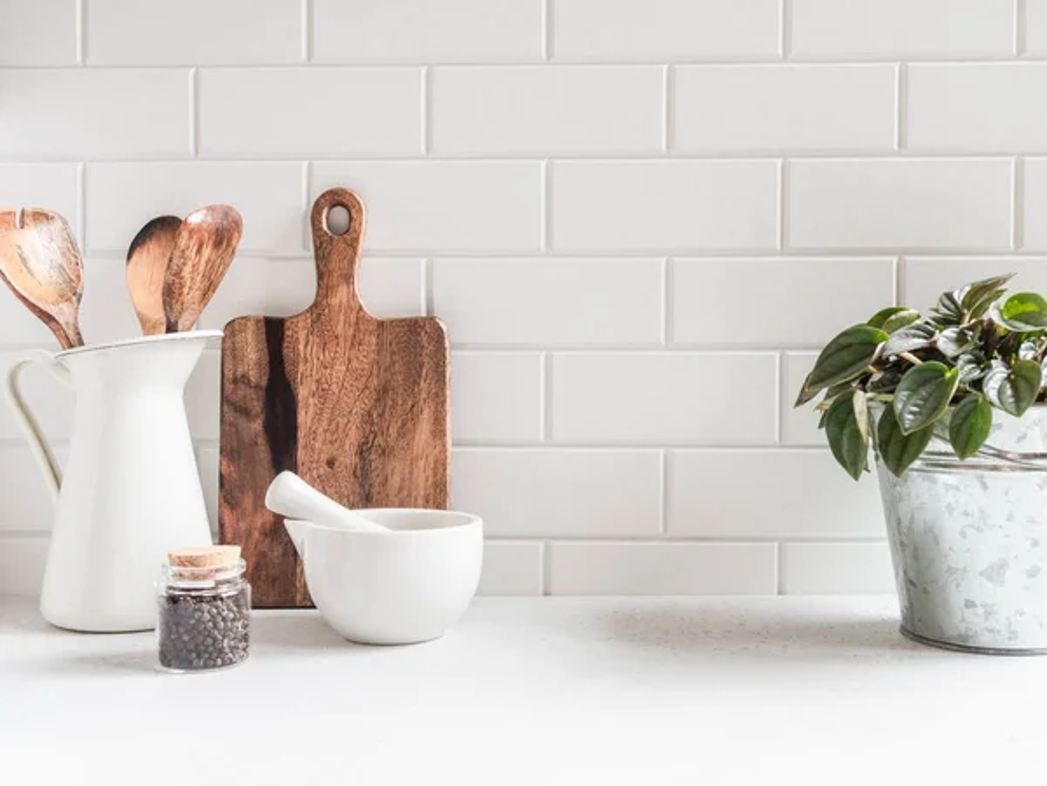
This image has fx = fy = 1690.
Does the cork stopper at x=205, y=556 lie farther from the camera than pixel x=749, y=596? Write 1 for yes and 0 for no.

0

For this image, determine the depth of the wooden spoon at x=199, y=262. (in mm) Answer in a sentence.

The estimated depth of the wooden spoon at x=199, y=262 from the camera is 1383 mm.

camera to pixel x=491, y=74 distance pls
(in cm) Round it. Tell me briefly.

Pixel x=491, y=74 is at a depth of 146 cm.

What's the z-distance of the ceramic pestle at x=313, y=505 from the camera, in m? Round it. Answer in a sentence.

From the lens, the ceramic pestle at x=313, y=505 is about 1.30 m away.

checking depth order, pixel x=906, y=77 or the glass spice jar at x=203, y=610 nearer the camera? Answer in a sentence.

When pixel x=906, y=77 and the glass spice jar at x=203, y=610 are compared by distance to the camera, the closer is the glass spice jar at x=203, y=610.

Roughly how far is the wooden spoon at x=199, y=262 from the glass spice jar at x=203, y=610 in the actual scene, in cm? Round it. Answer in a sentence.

A string stretched from the wooden spoon at x=199, y=262 to the glass spice jar at x=203, y=610 would measure 30 cm.

